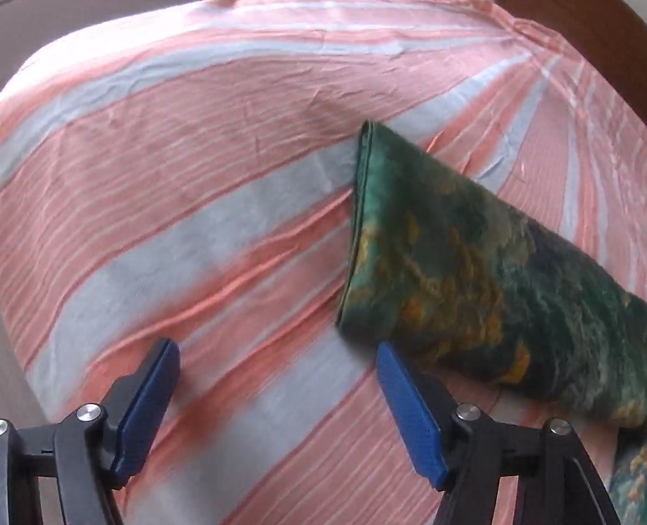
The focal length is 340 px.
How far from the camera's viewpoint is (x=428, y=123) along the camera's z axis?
254 mm

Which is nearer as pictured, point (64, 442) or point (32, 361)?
point (64, 442)

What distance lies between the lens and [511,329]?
0.536 feet

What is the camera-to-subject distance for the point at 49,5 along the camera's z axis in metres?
0.599

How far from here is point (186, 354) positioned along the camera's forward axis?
0.116 meters

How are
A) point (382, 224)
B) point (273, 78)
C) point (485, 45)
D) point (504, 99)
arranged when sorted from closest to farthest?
point (382, 224) < point (273, 78) < point (504, 99) < point (485, 45)

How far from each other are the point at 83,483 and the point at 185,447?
0.063 m

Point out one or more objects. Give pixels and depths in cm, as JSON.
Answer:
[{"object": "pink-and-white striped sheet", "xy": [147, 199], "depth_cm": 13.0}]

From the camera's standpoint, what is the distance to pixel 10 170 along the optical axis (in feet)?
0.350

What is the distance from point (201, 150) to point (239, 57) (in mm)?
100

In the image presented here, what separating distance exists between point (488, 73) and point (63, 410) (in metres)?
0.606

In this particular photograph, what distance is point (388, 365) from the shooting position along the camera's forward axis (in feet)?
0.376

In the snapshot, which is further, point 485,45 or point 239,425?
point 485,45

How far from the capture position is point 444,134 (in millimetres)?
258

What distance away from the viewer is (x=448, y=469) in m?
0.065

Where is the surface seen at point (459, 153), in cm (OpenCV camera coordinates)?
(11.4, -8.7, 25.5)

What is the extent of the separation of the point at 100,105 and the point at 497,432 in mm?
218

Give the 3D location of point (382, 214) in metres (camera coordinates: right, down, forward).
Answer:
(0.029, -0.023, 0.166)
